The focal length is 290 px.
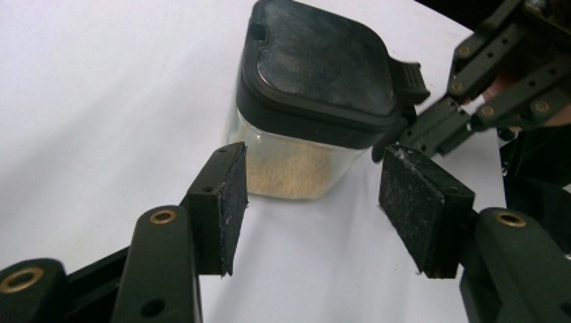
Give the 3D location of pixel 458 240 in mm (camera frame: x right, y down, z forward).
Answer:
(44, 20, 73)

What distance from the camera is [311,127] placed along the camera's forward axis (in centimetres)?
13.2

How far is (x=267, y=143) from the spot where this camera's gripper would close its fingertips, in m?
0.04

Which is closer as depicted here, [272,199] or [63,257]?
[63,257]

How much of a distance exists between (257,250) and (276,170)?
0.161 feet

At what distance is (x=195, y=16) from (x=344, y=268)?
239 mm

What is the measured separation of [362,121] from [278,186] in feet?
0.22

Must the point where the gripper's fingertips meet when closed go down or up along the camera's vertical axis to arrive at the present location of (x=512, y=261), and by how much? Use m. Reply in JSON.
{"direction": "down", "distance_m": 0.017}

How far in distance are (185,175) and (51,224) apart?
70 mm

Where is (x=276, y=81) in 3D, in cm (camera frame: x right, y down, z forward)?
(-0.4, -3.4, 12.5)

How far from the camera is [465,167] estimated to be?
0.854 feet

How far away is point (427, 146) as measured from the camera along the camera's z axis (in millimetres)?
160

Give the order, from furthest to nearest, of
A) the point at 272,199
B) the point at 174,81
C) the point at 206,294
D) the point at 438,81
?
1. the point at 438,81
2. the point at 174,81
3. the point at 272,199
4. the point at 206,294

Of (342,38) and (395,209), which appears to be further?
(342,38)

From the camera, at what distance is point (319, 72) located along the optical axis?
0.14 metres

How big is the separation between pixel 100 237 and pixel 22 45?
0.485 feet

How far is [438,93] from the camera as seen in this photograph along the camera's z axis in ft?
1.00

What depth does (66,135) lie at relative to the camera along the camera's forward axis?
17.2 cm

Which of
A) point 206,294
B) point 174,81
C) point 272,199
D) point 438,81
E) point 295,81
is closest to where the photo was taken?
point 295,81

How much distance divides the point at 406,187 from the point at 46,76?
22.4 centimetres

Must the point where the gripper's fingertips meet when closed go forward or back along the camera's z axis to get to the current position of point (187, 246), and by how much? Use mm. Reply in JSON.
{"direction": "back", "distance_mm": 52}

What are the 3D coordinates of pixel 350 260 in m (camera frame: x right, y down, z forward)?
(0.041, 0.062, 0.184)

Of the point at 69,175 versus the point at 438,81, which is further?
the point at 438,81

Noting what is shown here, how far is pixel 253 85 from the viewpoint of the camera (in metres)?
0.12

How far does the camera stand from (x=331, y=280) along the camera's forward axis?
0.17m

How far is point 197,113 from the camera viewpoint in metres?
0.21

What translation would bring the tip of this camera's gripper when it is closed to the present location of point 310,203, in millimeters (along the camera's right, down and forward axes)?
(7, 26, 85)
